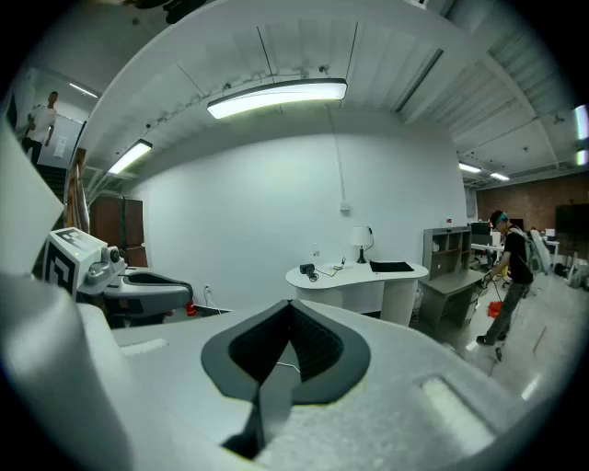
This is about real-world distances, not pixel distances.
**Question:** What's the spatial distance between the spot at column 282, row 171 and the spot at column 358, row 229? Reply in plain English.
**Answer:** roughly 1.0 metres

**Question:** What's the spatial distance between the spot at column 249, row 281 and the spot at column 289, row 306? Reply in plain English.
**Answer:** roughly 1.6 metres

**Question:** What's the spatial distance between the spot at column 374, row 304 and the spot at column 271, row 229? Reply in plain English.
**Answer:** roughly 1.4 metres

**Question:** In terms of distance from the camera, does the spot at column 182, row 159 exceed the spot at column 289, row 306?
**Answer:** Yes

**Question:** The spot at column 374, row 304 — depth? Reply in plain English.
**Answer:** The camera is 1.4 metres from the spot at column 374, row 304.

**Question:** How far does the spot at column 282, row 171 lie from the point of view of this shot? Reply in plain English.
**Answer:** Its depth is about 1.4 metres.

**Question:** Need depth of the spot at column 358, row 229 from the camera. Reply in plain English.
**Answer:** It's roughly 1.2 metres from the lens.

